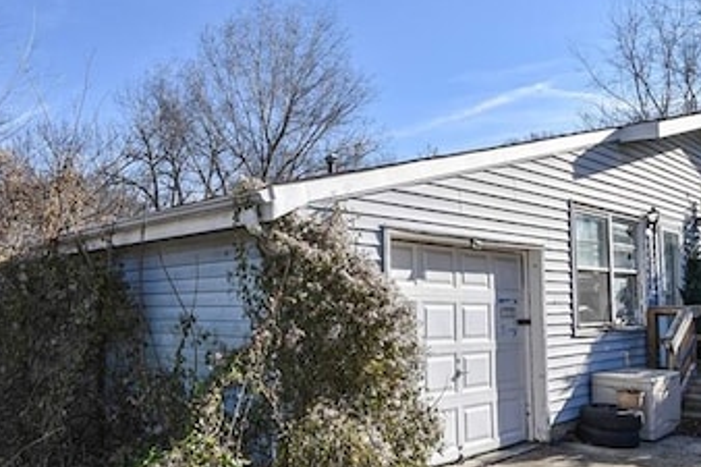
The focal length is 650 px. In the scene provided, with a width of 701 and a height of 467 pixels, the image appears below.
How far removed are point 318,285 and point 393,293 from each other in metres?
0.51

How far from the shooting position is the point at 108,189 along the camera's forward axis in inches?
554

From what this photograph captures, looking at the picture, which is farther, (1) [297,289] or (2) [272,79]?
(2) [272,79]

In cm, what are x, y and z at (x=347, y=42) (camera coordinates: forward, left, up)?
(2232, 22, 632)

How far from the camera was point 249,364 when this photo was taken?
4149 millimetres

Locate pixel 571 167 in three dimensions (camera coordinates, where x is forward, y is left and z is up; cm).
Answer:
(796, -248, 74)

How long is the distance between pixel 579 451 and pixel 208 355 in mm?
4128

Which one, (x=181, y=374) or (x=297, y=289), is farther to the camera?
(x=181, y=374)

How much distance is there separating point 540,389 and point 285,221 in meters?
3.95

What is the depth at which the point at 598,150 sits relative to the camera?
27.9 ft

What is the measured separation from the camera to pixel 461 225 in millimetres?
6213

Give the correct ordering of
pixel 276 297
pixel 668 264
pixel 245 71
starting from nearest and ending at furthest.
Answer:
pixel 276 297
pixel 668 264
pixel 245 71

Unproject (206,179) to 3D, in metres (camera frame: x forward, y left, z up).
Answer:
(21.63, 4.90, 1.80)

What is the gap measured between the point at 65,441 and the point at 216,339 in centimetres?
155

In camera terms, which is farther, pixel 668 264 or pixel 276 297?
pixel 668 264

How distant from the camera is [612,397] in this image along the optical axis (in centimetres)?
773

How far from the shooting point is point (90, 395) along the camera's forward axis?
17.7 ft

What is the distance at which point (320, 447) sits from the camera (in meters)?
3.32

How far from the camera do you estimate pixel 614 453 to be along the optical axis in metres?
6.86

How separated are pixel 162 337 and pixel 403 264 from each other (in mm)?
2248

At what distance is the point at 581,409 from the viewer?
7.62 m

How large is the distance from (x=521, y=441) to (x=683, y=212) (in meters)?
5.40

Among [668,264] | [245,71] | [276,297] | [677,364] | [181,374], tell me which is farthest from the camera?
[245,71]
